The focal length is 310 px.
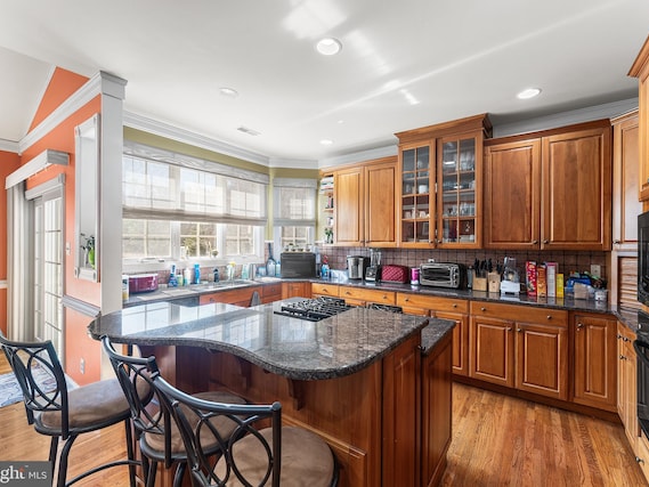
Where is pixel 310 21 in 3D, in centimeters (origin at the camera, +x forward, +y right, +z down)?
(182, -8, -131)

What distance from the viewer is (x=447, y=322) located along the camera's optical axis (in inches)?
78.6

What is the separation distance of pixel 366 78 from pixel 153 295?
2825mm

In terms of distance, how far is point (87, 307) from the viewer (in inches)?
106

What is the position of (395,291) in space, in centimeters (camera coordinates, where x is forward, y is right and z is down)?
(344, 80, 54)

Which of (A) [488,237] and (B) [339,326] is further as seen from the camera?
(A) [488,237]

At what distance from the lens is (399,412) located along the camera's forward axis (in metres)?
1.28

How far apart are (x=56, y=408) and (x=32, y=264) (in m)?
3.88

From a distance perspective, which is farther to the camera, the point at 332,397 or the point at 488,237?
the point at 488,237

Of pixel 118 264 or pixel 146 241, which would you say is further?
pixel 146 241

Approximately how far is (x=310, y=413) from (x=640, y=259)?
2185 mm

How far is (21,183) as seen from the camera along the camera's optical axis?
410 cm

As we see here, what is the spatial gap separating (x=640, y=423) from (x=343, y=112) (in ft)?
10.5

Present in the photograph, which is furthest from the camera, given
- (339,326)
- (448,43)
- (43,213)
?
(43,213)

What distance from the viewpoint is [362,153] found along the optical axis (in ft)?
14.6

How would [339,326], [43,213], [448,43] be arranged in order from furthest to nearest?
[43,213]
[448,43]
[339,326]

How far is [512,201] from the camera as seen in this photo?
3.01 meters

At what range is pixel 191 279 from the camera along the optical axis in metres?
3.88

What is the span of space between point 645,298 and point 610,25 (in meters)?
1.62

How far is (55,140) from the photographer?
3276mm

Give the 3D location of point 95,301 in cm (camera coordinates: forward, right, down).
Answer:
(264, -188, 48)

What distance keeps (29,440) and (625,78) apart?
5230 millimetres

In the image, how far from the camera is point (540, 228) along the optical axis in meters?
2.88
